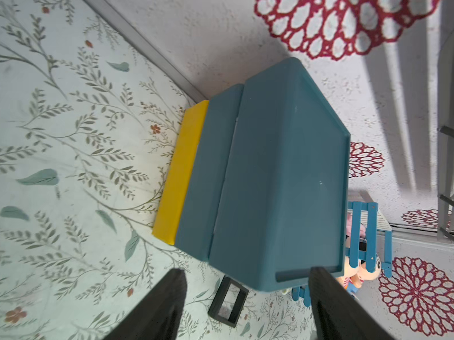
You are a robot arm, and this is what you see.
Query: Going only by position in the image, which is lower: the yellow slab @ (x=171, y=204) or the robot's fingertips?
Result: the robot's fingertips
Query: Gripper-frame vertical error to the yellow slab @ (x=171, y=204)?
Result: down 2.8 in
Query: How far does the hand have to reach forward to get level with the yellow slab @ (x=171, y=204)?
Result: roughly 6.0 in
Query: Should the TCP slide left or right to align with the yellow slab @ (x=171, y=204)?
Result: left
